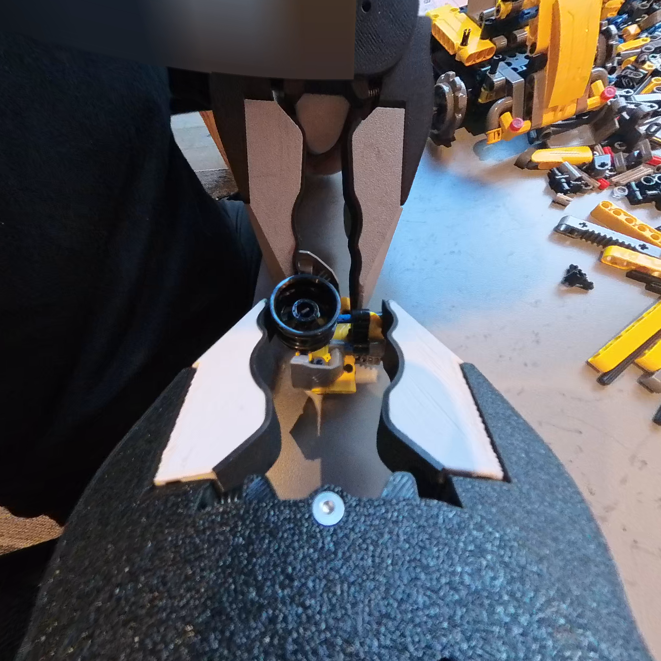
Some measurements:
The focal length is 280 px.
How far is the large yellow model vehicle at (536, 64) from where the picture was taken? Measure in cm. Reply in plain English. That's 17.4 cm.
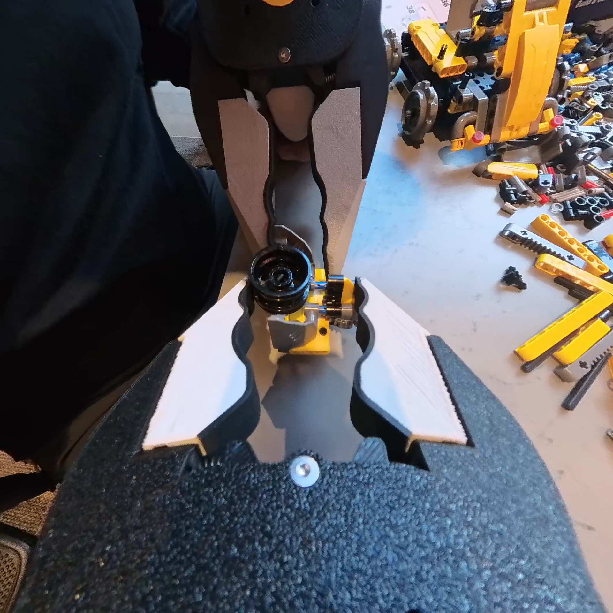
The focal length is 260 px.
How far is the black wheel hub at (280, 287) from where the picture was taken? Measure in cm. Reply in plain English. That's 12.5 cm.
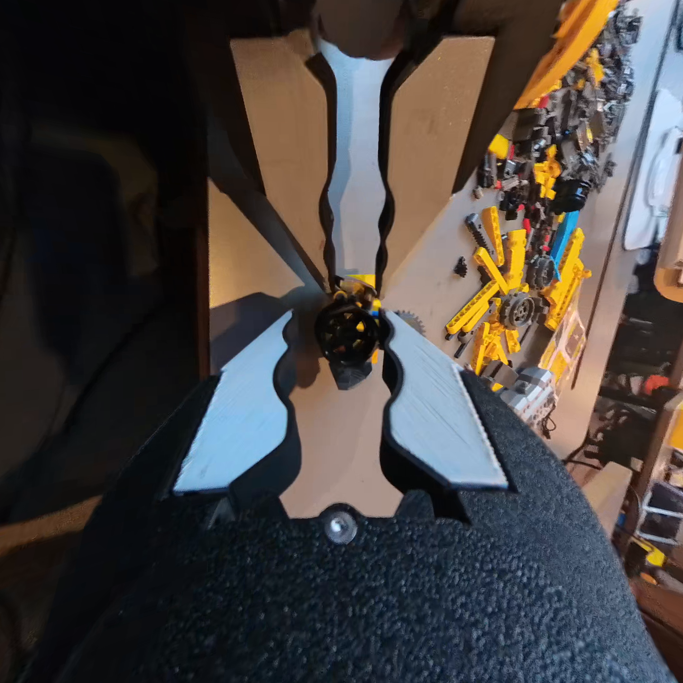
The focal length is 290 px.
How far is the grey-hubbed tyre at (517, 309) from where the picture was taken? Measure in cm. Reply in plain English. That's 28.6 cm.
